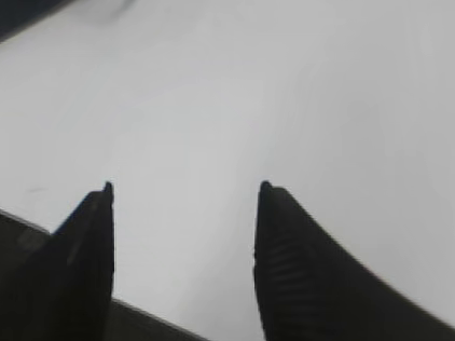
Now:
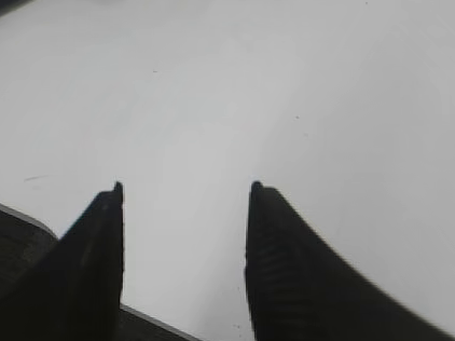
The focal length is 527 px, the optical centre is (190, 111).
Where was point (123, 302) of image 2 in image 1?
[117, 298]
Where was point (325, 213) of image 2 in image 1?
hidden
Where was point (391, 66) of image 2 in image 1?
[354, 89]
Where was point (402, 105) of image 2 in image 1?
[361, 125]
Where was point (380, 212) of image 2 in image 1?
[338, 221]
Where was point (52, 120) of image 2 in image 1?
[53, 139]
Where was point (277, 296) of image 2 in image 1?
on the gripper
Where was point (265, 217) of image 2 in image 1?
on the gripper
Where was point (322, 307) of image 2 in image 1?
on the gripper
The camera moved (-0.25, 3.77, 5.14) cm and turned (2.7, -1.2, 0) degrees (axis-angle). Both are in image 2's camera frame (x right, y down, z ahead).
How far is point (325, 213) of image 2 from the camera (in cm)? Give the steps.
In image 1: hidden, so can't triangulate
Estimated depth ~ 35.0 cm
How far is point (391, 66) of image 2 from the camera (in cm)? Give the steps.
In image 1: (354, 89)
Lens distortion: small
With the camera's turn undone = (354, 89) rotated by (-2.7, 1.2, 0) degrees = (366, 114)
Shift in y = 114 - 66 = 48 px
Pixels from centre = 114 - 111 = 3 px
Depth = (focal length * move down - pixels from centre * move ahead) / shift = (527 * 3.77 - 3 * 5.14) / 48 = (1986.79 - 15.42) / 48 = 1971.37 / 48 = 41.1 cm
